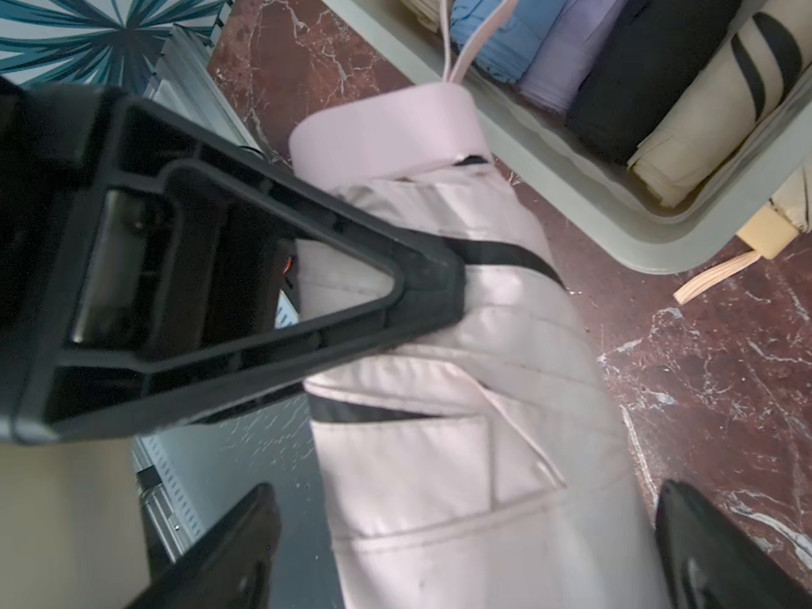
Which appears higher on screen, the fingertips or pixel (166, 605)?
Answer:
The fingertips are higher in the picture.
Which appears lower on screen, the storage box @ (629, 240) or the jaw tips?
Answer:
In the 2D image, the jaw tips appear lower than the storage box @ (629, 240).
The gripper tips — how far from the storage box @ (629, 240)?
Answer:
The storage box @ (629, 240) sits 13.6 centimetres from the gripper's fingertips.
